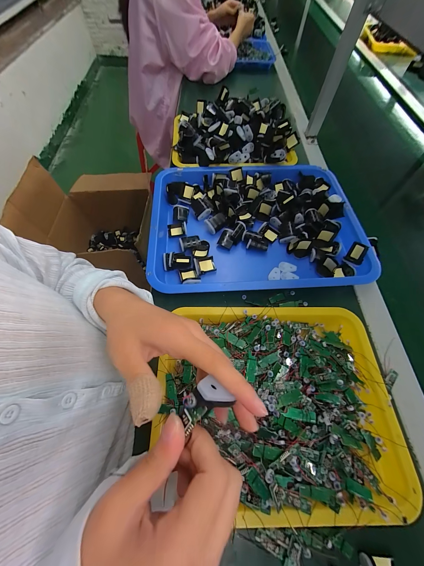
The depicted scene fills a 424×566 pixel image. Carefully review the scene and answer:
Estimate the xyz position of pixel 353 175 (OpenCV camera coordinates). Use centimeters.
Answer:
(73.0, -55.3, 107.5)

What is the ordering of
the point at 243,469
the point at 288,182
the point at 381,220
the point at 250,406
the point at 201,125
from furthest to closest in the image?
the point at 381,220 > the point at 201,125 > the point at 288,182 > the point at 243,469 > the point at 250,406

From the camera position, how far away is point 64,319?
0.661 ft

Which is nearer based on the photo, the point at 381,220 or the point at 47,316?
the point at 47,316

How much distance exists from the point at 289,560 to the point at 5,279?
1.394 feet

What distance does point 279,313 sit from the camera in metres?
0.354

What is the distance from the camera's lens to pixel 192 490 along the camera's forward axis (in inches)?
4.24

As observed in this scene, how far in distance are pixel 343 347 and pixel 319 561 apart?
0.838ft

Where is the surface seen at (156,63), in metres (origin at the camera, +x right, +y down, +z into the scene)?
(-0.219, -0.873, 0.830)

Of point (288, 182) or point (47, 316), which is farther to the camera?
point (288, 182)

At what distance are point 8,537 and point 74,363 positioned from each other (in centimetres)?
10.4

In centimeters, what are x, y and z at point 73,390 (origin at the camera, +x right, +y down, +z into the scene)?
(-11.9, 9.2, 17.8)

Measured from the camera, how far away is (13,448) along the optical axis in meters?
0.142

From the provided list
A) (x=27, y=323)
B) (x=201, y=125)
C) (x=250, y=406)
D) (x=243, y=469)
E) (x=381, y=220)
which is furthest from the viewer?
(x=381, y=220)

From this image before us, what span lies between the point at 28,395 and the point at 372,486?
0.393 meters

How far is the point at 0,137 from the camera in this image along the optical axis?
138.3 centimetres

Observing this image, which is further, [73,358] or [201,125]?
[201,125]

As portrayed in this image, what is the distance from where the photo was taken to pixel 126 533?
10.1cm

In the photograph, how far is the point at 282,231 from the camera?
457mm

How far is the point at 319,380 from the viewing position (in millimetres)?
300

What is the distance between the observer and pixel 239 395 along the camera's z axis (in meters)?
0.131

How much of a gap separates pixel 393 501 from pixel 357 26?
33.66 inches

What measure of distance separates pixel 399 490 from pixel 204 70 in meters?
1.219
